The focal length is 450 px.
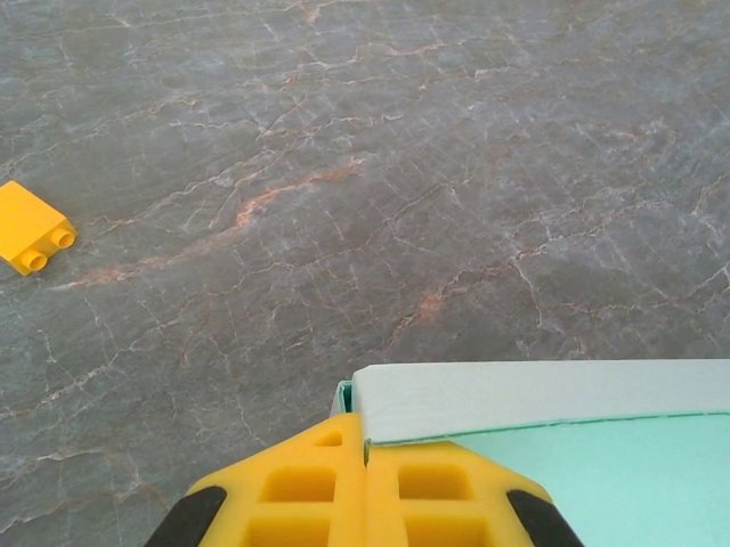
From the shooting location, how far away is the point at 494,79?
344 mm

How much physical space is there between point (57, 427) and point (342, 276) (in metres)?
0.14

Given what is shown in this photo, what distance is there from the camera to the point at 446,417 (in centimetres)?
9.4

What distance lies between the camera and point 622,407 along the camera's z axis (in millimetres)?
102

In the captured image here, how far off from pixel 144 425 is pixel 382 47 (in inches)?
12.05

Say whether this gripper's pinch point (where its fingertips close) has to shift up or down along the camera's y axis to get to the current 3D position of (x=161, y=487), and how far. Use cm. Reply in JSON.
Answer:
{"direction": "down", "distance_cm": 5.2}

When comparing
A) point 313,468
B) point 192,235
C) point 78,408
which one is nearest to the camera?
point 313,468

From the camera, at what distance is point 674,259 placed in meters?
0.28

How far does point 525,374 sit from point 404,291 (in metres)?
0.13

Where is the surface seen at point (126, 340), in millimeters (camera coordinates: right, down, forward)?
(-109, 31, 208)

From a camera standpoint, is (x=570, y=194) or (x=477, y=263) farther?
(x=570, y=194)

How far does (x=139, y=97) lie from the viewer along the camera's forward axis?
0.934 feet

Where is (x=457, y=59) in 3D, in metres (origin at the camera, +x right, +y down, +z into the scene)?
(0.077, -0.168, 0.350)

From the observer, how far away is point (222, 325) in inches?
8.59

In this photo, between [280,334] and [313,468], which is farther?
[280,334]

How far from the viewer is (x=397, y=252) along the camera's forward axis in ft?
0.83

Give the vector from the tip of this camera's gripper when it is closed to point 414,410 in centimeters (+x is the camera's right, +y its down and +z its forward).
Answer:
(1.0, -0.6, 0.1)

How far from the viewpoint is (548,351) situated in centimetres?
23.5

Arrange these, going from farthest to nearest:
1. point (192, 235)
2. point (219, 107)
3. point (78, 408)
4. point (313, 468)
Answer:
point (219, 107), point (192, 235), point (78, 408), point (313, 468)

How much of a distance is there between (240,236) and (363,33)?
0.21 meters

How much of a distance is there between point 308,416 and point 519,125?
249 mm

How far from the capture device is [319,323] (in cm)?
22.6

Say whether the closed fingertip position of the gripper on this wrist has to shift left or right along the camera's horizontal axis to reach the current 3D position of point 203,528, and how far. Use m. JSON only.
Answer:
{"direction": "left", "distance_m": 0.020}

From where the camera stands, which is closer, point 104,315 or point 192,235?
point 104,315

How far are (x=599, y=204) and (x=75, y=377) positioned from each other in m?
0.31

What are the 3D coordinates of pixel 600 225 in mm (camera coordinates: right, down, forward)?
(154, -32, 284)

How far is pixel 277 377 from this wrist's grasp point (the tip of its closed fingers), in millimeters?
123
